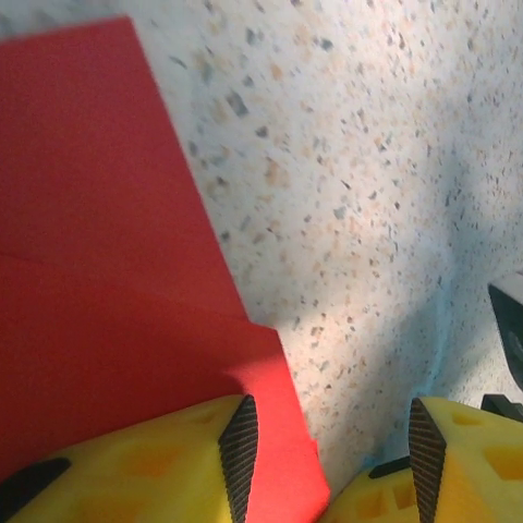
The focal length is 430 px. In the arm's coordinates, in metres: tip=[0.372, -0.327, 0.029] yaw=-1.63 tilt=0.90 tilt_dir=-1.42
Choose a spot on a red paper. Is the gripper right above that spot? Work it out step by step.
Red paper: at (85, 271)
Where the gripper would land: (279, 388)
Offset right in the picture ≈ -0.038 m
Offset up in the picture ≈ 0.040 m
Picture right, in the arm's axes = (cos(yaw), sin(yaw)) = (cos(-1.63), sin(-1.63)) = (-0.059, -0.998)
Picture up, in the arm's axes = (-sin(yaw), cos(yaw)) = (0.998, -0.059)
Move = offset right × picture right + offset up × picture up = -0.038 × (-0.059, -0.998) + 0.040 × (0.998, -0.059) = (0.042, 0.036) m
Goal = tip + move = (0.372, -0.327) + (0.042, 0.036) = (0.414, -0.291) m
Length of the move = √(0.042² + 0.036²) = 0.055 m
Lined up (within 0.02 m)? 0.055 ≥ 0.02, so no
